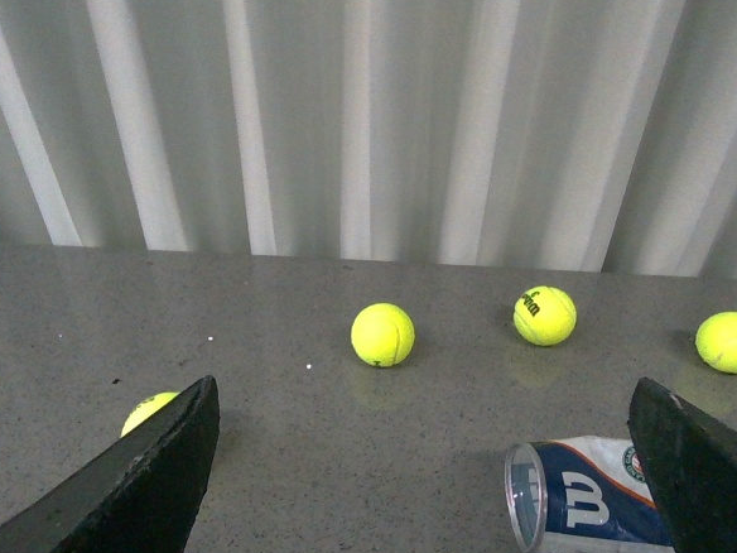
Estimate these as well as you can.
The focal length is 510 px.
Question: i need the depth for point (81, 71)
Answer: Its depth is about 654 mm.

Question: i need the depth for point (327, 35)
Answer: Its depth is about 611 mm.

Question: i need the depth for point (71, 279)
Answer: Its depth is about 674 mm.

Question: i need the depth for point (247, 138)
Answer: Its depth is about 661 mm.

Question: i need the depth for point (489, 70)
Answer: Its depth is about 616 mm.

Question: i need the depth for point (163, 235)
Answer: Its depth is about 747 mm.

